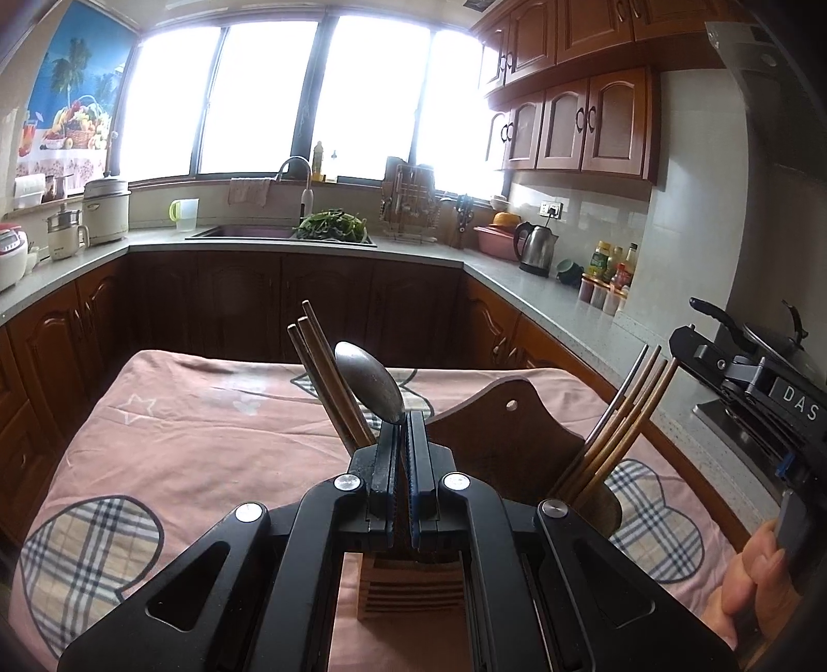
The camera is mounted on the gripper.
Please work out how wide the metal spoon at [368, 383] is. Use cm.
1.4 centimetres
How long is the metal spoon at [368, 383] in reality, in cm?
3.6 centimetres
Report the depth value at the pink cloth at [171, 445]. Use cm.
26.9 centimetres
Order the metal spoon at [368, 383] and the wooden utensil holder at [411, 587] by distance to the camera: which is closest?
the metal spoon
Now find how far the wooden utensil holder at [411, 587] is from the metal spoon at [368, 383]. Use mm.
121 millimetres
